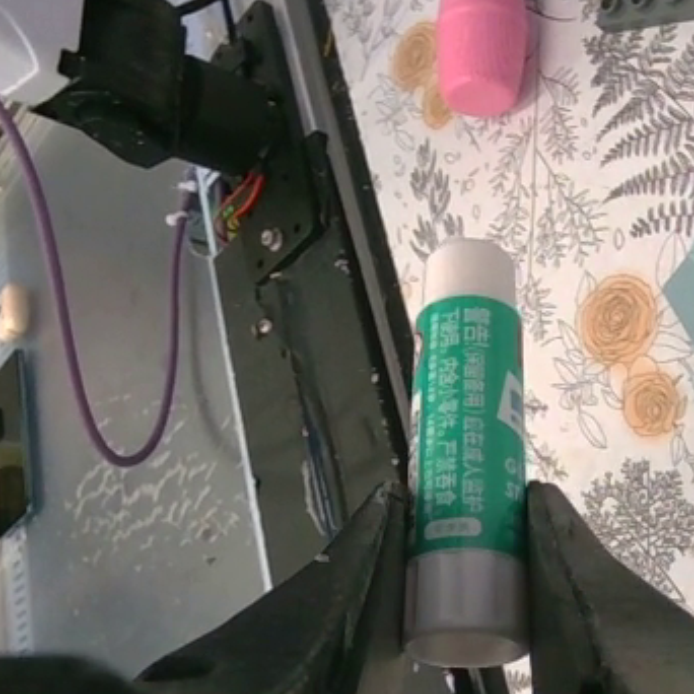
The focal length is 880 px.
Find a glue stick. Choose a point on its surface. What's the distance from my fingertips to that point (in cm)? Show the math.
Where the fingertips would meet: pixel (468, 501), depth ~ 14.9 cm
Glue stick: pixel (467, 621), depth ~ 12.3 cm
Ahead = object depth - fingertip depth = 12.3 - 14.9 = -2.6 cm
Right of the fingertips ~ 0.0 cm
Down from the fingertips ~ 1.4 cm
Total distance = sqrt(ahead**2 + right**2 + down**2) = sqrt((-2.6)**2 + 0.0**2 + 1.4**2) = 3.0 cm
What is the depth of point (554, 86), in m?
0.420
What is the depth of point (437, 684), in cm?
42.3
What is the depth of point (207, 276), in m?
0.612
